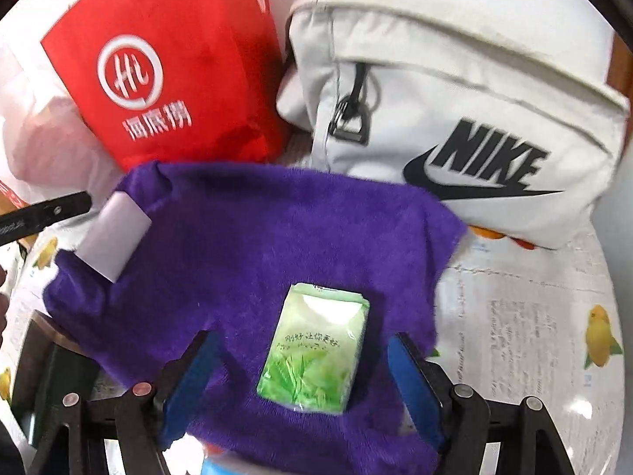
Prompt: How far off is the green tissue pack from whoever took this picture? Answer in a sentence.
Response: It's 152mm away.

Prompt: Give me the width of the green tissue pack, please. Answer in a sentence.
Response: My estimate is 53mm.

